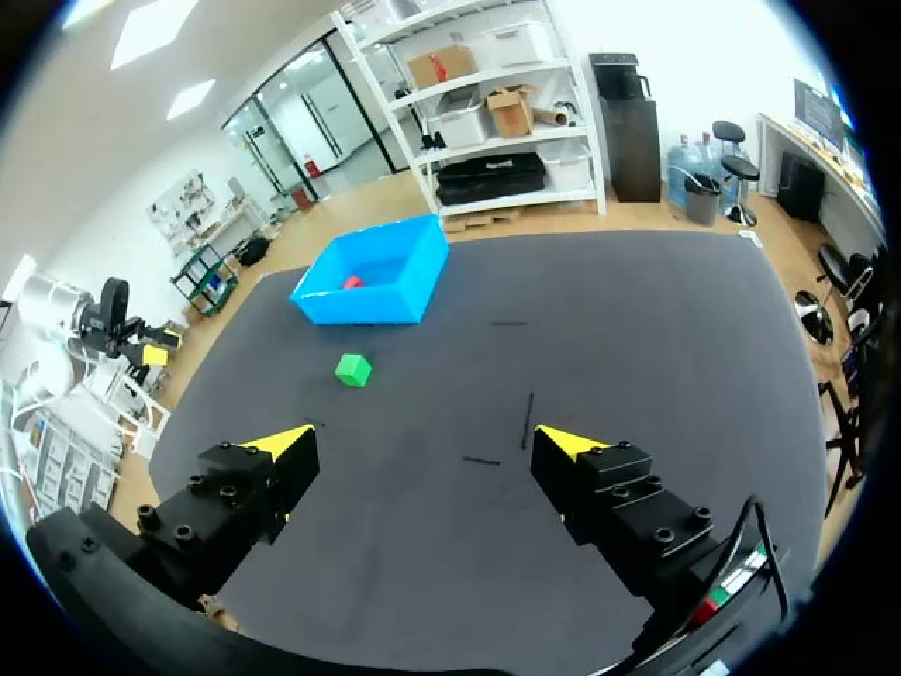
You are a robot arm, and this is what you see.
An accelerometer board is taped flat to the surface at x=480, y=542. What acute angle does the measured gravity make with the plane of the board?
90°.
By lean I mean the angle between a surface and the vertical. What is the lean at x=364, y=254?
7°.
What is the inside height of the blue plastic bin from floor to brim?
7.2 centimeters.
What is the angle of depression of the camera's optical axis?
46°.
